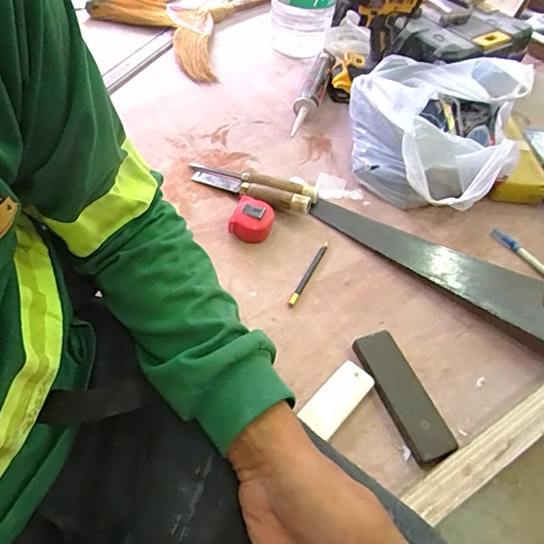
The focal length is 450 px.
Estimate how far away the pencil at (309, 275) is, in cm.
65.1
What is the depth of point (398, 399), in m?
0.529
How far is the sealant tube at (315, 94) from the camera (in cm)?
94.9
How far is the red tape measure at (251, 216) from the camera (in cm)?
69.6
